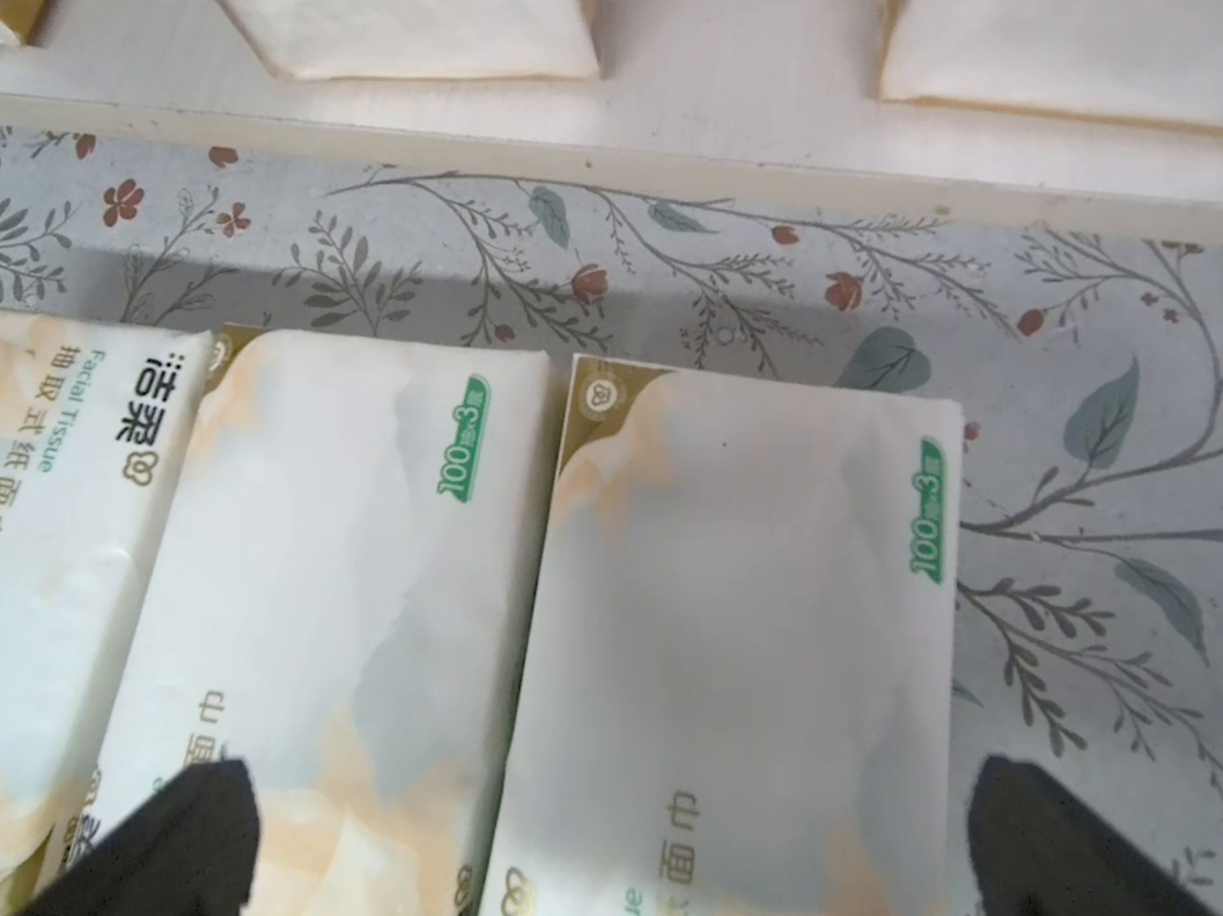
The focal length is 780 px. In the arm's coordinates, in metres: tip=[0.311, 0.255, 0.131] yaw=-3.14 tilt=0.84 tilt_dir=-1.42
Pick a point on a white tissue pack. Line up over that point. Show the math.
White tissue pack: pixel (716, 858)
Where the gripper would land: (663, 769)
Offset right in the picture ≈ 0.010 m
Offset up in the picture ≈ -0.013 m
Picture right, in the arm's axes = (cos(yaw), sin(yaw)) = (cos(-3.14), sin(-3.14)) = (-1.000, -0.002)
Picture up, in the arm's axes = (-sin(yaw), cos(yaw)) = (0.002, -1.000)
Move = offset right · picture right + offset up · picture up = 0.010 · (-1.000, -0.002) + (-0.013) · (0.002, -1.000) = (-0.010, 0.013) m
Goal = tip + move = (0.311, 0.255) + (-0.010, 0.013) = (0.301, 0.268) m
Distance to move = √((-0.010)² + 0.013²) = 0.016 m
Lined up to begin with (within 0.02 m)? 0.016 < 0.02, so yes
